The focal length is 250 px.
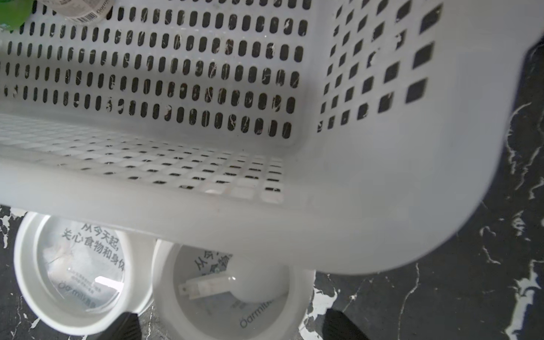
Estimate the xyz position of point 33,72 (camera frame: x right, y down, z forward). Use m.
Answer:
(-0.190, -0.073, 0.173)

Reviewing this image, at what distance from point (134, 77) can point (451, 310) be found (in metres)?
0.261

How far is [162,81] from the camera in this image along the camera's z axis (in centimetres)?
17.5

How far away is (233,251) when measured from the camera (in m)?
0.072

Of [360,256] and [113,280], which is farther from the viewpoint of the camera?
[113,280]

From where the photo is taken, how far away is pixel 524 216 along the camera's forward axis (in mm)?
178

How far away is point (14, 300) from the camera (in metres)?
0.175

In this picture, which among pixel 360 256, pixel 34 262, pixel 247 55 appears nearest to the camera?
pixel 360 256

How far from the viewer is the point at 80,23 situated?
16.9cm

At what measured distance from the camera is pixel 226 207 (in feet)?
0.241

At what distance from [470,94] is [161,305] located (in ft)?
0.415

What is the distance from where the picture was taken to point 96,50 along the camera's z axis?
17.4 centimetres

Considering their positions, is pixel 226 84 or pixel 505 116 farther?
pixel 226 84

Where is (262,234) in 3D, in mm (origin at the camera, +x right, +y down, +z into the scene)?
(-3, 18, 72)

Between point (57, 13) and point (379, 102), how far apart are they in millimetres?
214

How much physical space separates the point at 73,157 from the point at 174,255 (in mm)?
57

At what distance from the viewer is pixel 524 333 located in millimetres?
175

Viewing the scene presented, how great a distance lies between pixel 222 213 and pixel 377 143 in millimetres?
61

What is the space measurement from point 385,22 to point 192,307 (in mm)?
136

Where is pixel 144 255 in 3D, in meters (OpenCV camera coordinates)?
(-0.058, 0.036, 0.104)

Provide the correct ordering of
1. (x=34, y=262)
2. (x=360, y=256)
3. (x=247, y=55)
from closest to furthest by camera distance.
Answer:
(x=360, y=256) → (x=34, y=262) → (x=247, y=55)

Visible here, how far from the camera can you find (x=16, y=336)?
17.4 centimetres

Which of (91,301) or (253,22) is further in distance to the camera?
(253,22)
